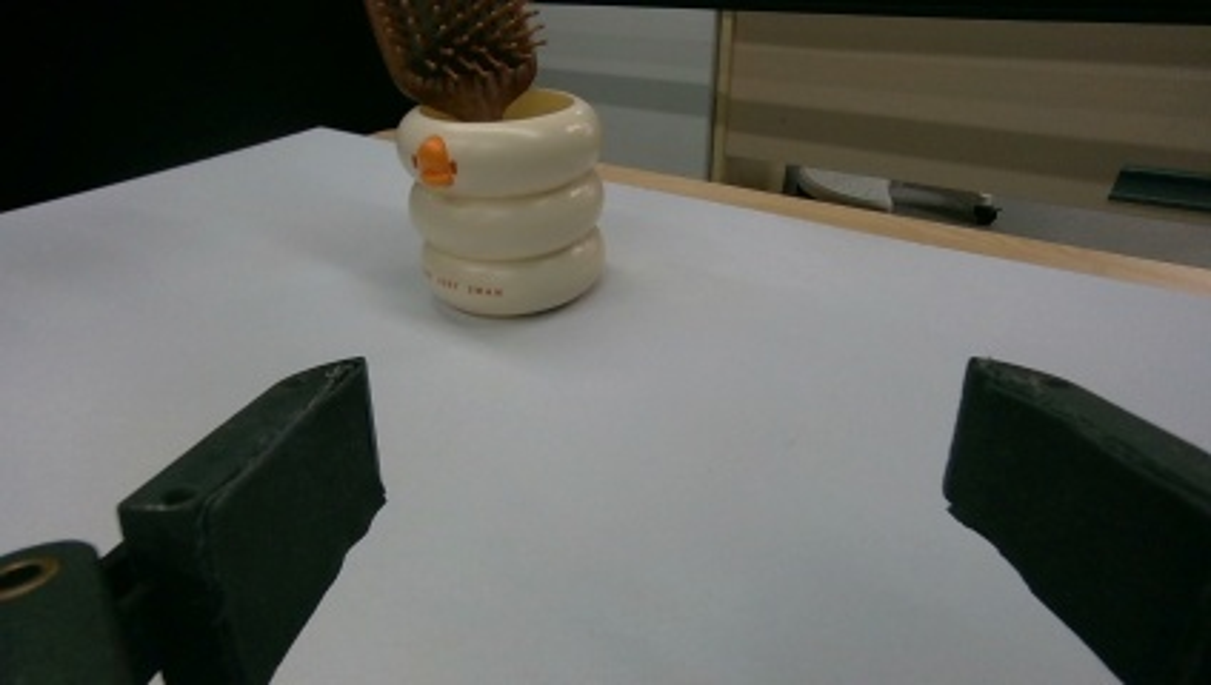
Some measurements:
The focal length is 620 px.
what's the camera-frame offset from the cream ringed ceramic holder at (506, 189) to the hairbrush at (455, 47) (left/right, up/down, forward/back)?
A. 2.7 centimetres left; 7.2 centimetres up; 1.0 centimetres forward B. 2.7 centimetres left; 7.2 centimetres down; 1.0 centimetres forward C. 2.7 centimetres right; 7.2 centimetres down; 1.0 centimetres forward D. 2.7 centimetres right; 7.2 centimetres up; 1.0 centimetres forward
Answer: A.
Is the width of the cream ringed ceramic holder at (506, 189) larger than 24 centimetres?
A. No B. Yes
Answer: A.
